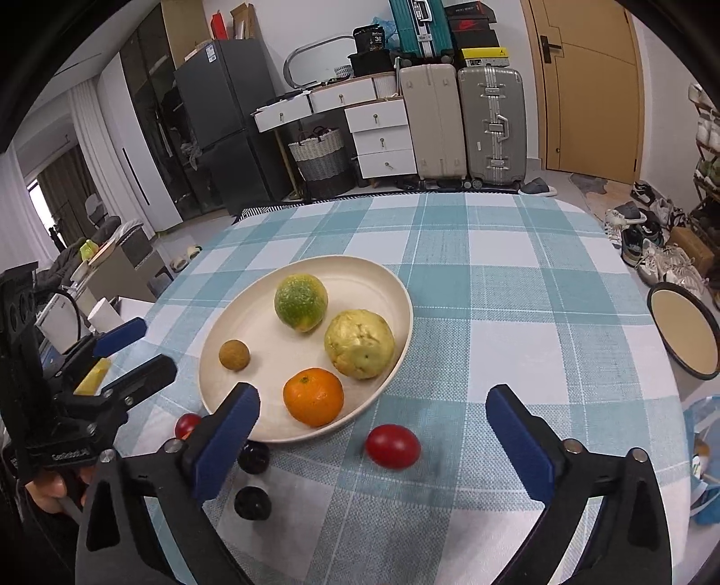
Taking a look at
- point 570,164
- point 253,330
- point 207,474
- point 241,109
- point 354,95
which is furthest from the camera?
point 570,164

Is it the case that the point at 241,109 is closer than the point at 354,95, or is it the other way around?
the point at 354,95

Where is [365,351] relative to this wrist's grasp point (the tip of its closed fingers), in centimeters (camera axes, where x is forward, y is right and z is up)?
(4.0, -0.6, 1.2)

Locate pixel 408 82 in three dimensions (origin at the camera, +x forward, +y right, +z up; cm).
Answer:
(105.8, 18.4, 118.8)

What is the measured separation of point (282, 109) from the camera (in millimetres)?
1269

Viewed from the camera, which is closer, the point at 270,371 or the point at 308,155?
the point at 270,371

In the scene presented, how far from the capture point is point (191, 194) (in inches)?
80.74

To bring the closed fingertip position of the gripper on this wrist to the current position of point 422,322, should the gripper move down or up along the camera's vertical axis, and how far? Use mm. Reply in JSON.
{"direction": "up", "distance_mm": 27}

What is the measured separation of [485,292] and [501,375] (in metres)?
0.087

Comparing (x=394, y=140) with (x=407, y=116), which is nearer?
(x=407, y=116)

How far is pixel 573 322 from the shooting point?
0.191m

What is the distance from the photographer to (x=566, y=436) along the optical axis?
0.133 meters

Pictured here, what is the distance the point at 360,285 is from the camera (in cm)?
26.7

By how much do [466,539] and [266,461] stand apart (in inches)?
5.37

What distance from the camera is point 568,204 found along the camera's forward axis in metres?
0.324

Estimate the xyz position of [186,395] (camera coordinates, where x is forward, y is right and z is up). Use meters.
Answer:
(0.223, -0.188, -0.085)

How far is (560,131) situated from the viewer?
4.202 ft

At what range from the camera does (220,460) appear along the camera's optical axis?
7.0 centimetres

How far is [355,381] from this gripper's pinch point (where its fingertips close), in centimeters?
7.1

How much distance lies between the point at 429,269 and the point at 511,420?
210mm

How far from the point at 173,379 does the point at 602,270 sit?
392mm

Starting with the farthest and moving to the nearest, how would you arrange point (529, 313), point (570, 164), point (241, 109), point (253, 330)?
point (570, 164), point (241, 109), point (253, 330), point (529, 313)

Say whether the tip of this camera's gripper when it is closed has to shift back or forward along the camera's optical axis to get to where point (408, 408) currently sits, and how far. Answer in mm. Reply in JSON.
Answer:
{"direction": "forward", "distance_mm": 50}

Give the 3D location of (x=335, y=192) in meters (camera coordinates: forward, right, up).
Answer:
(1.664, -0.245, 0.770)

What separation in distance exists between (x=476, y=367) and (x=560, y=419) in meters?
0.074

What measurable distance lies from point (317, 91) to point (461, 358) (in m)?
1.672

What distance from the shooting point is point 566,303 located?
0.206 metres
